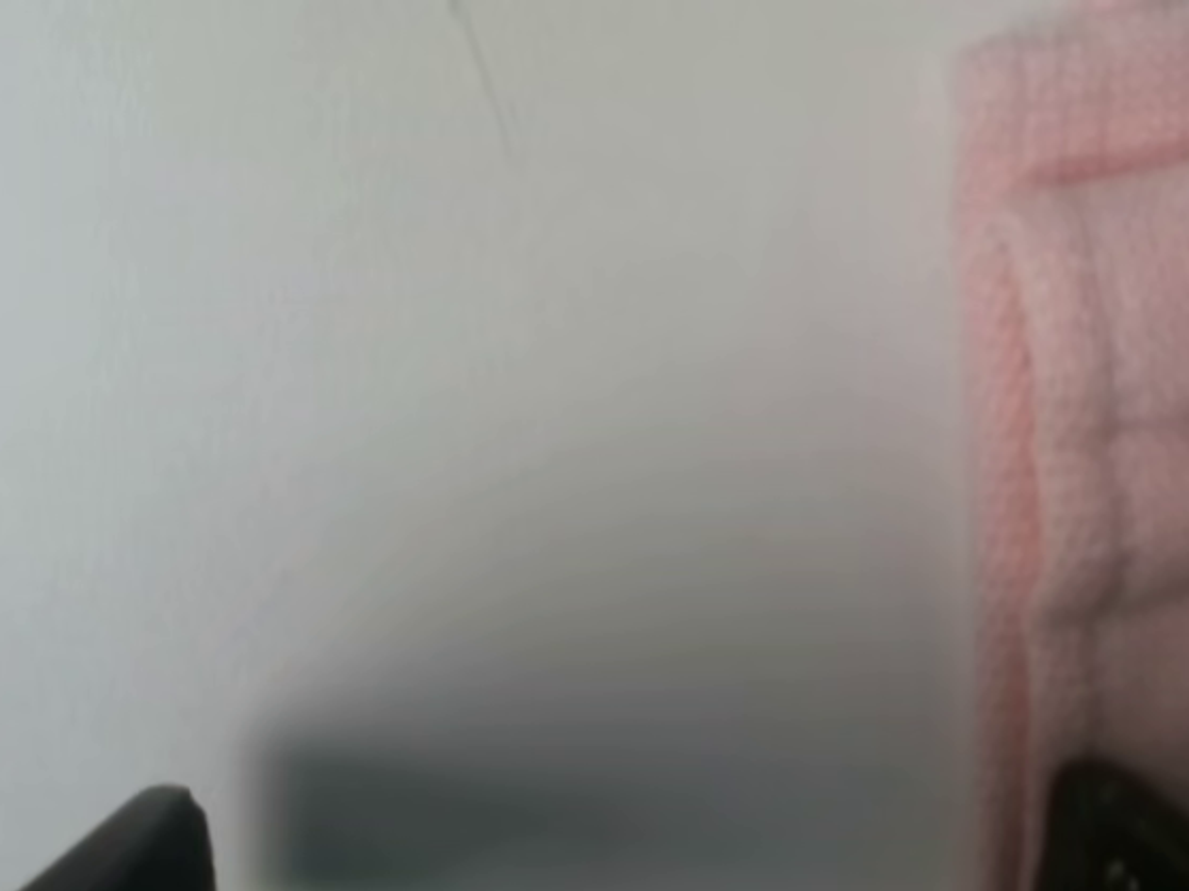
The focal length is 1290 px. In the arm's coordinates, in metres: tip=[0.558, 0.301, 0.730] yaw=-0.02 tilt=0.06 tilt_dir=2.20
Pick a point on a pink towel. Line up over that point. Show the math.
Pink towel: at (1102, 182)
Where the gripper would land: (612, 808)
Error right in the image ~ 0.039 m
Error up in the image ~ 0.060 m
Image right, in the arm's axes = (cos(yaw), sin(yaw)) = (cos(-0.02), sin(-0.02)) = (1.000, -0.020)
Image up, in the arm's axes = (-sin(yaw), cos(yaw)) = (0.020, 1.000)
Move = error right * image right + error up * image up = 0.039 * (1.000, -0.020) + 0.060 * (0.020, 1.000) = (0.040, 0.059) m
Target = tip + move = (0.558, 0.301) + (0.040, 0.059) = (0.598, 0.360) m
Distance to move = sqrt(0.040**2 + 0.059**2) = 0.071 m
Lined up before the move (within 0.02 m)? 0.071 >= 0.02, so no
